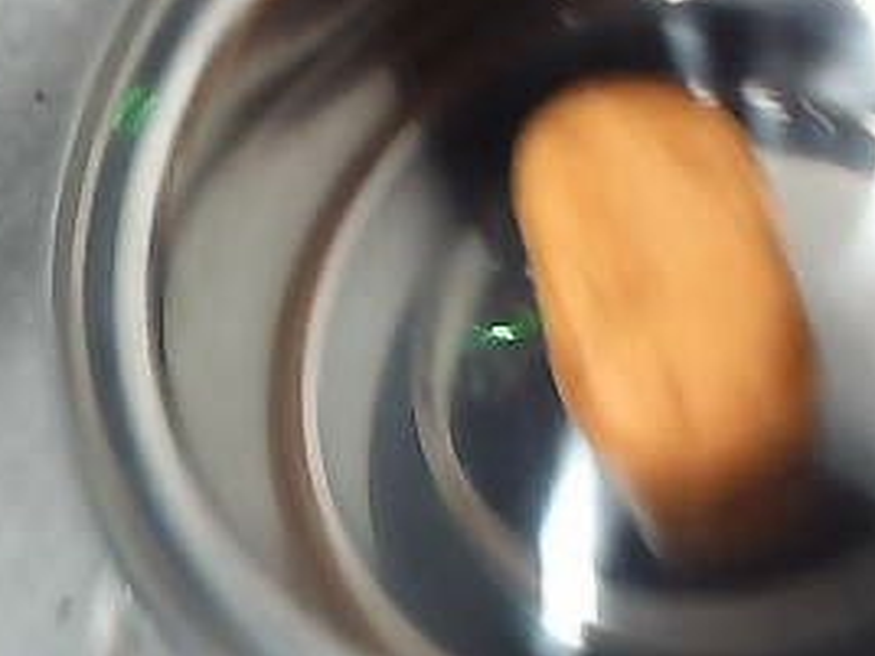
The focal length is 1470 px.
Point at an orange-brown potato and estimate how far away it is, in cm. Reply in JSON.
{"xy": [664, 308], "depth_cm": 28.9}
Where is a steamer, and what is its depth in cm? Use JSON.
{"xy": [204, 295], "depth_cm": 30.7}
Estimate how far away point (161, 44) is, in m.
0.305
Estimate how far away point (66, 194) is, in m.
0.298
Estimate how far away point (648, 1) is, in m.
0.336
